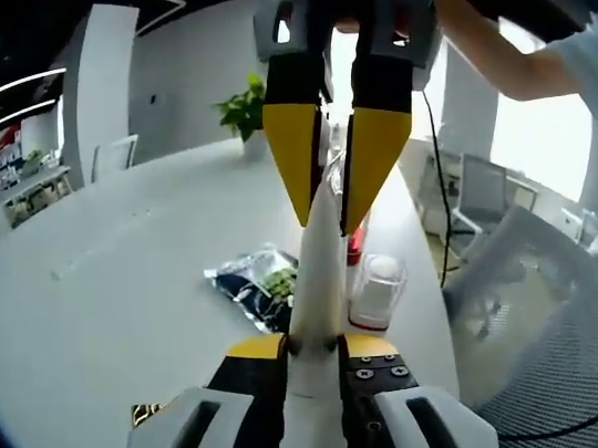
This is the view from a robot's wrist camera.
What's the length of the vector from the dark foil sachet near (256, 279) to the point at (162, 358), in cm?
Close to 15.2 centimeters.
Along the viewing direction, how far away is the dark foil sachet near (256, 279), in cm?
Around 28.5 centimeters.
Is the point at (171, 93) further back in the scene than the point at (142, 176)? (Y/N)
Y
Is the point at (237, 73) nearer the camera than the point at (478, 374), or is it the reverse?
That's the point at (478, 374).
